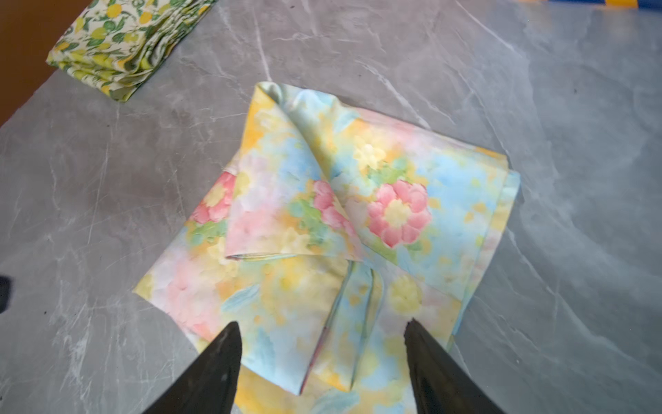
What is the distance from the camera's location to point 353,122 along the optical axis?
20.0 cm

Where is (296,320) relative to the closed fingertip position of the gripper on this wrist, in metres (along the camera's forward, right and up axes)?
(0.070, -0.020, -0.028)

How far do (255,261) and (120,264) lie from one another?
5.77 inches

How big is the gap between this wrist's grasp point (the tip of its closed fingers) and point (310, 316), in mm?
75

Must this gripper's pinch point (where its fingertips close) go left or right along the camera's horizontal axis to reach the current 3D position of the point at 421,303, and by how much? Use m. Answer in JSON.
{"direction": "right", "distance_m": 0.070}

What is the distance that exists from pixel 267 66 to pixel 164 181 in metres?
0.17

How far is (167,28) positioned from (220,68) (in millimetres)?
103

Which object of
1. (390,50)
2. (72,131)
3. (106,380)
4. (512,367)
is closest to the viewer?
(512,367)

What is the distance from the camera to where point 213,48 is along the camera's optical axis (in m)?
0.31

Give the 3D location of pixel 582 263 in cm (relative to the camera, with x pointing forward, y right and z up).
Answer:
(16.0, 18.0, -4.0)

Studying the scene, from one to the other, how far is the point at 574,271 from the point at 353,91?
0.23 meters

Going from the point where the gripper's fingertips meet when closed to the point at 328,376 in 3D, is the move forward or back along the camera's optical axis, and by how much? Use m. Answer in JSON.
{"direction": "forward", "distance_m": 0.059}

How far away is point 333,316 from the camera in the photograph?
170mm

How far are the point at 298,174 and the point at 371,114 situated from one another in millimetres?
89

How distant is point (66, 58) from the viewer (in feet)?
1.06

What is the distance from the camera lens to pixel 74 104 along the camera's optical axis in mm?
319

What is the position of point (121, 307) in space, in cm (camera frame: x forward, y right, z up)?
(20.4, -17.8, -8.6)

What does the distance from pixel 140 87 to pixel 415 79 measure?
347 millimetres

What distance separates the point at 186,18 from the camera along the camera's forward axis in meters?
0.33

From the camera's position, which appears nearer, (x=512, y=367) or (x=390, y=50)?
(x=512, y=367)

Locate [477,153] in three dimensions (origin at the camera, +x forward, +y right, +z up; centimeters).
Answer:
(17.5, 11.6, 3.4)

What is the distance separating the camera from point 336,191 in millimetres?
206

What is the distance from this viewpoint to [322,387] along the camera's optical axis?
0.16m

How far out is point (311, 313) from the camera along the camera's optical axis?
0.544 feet

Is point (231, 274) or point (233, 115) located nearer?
point (231, 274)

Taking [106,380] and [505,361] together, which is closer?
[505,361]

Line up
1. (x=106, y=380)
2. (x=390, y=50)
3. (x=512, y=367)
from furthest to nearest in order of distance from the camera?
(x=390, y=50) > (x=106, y=380) > (x=512, y=367)
